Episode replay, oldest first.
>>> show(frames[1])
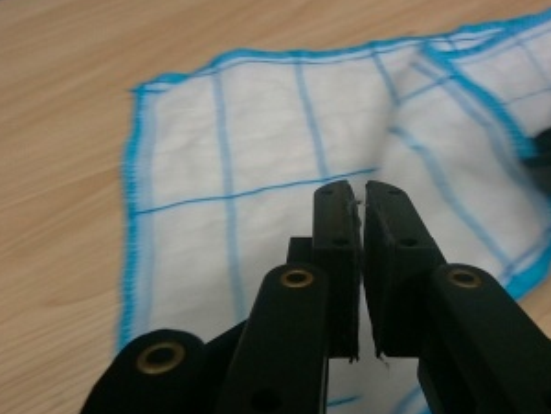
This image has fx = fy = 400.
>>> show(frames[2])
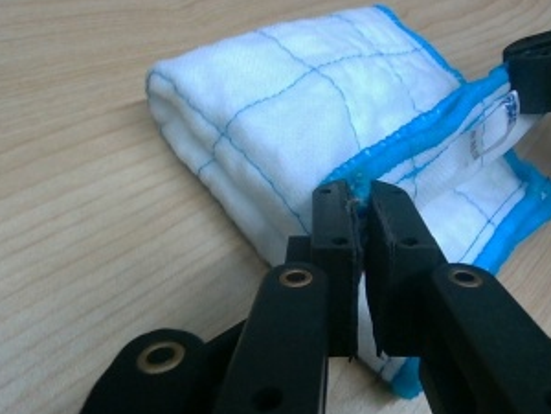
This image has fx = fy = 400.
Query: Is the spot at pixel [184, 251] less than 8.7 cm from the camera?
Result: no
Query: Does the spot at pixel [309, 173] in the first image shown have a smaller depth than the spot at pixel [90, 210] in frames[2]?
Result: no
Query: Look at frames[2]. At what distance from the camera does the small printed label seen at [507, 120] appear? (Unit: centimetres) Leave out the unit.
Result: 14.2
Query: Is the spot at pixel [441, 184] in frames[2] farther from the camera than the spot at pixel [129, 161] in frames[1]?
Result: no
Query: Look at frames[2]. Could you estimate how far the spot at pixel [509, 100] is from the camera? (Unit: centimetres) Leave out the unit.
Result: 14.0
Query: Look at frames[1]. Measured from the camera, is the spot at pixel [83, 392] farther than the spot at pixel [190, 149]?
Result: no
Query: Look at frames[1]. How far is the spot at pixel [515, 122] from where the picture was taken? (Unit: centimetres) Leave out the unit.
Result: 19.0
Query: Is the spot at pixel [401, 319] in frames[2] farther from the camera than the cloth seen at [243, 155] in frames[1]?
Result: no
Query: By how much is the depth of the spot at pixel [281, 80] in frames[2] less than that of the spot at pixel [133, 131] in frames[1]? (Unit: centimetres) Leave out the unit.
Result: 8.3
